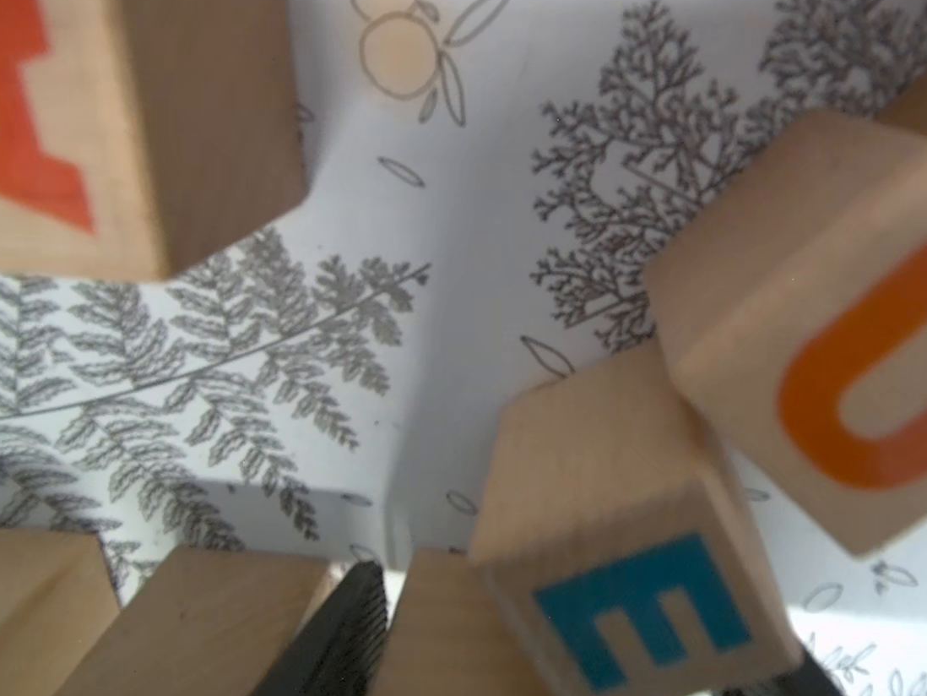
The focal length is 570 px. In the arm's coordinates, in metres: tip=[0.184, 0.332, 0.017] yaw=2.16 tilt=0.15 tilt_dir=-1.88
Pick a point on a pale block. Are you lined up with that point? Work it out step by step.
Pale block: pixel (615, 554)
Spot straight below the gripper: (539, 591)
Error right in the image: about 0.010 m
Error up in the image: about 0.032 m
Image right, in the arm's axes = (cos(yaw), sin(yaw)) = (cos(2.16), sin(2.16)) = (-0.556, 0.831)
Image up, in the arm's axes = (-sin(yaw), cos(yaw)) = (-0.831, -0.556)
Move = error right * image right + error up * image up = 0.010 * (-0.556, 0.831) + 0.032 * (-0.831, -0.556) = (-0.032, -0.009) m
New position = tip + move = (0.184, 0.332) + (-0.032, -0.009) = (0.152, 0.323) m
Length of the move = sqrt((-0.032)^2 + (-0.009)^2) = 0.033 m
Lined up (within 0.02 m)? 0.033 >= 0.02, so no
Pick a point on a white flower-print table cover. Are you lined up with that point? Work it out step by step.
White flower-print table cover: pixel (638, 2)
Spot straight below the gripper: (539, 591)
Error right in the image: about 0.011 m
Error up in the image: about 0.084 m
Image right, in the arm's axes = (cos(yaw), sin(yaw)) = (cos(2.16), sin(2.16)) = (-0.556, 0.831)
Image up, in the arm's axes = (-sin(yaw), cos(yaw)) = (-0.831, -0.556)
Move = error right * image right + error up * image up = 0.011 * (-0.556, 0.831) + 0.084 * (-0.831, -0.556) = (-0.076, -0.038) m
New position = tip + move = (0.184, 0.332) + (-0.076, -0.038) = (0.108, 0.294) m
Length of the move = sqrt((-0.076)^2 + (-0.038)^2) = 0.085 m
Lined up (within 0.02 m)? 0.085 >= 0.02, so no
